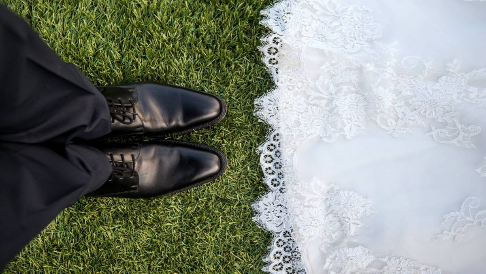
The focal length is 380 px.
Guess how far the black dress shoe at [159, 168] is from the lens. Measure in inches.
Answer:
26.2
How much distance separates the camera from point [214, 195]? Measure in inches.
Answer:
27.3
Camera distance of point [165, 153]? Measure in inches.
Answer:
26.3
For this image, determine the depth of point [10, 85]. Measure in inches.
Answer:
16.3
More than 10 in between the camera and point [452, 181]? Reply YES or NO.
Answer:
YES
